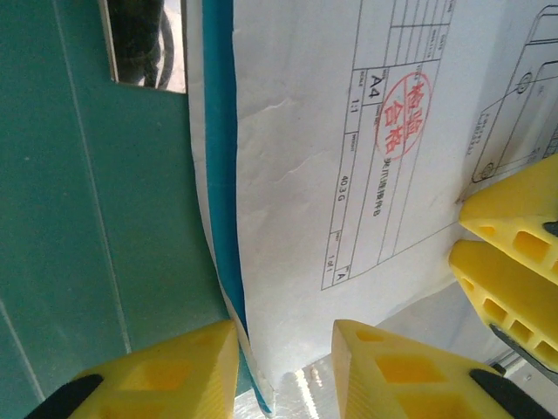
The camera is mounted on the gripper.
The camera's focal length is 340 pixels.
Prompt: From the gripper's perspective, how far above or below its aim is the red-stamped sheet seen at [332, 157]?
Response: 4.5 centimeters up

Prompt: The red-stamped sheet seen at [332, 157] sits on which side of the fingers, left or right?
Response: Right

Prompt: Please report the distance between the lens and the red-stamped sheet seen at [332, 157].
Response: About 9.0 centimeters

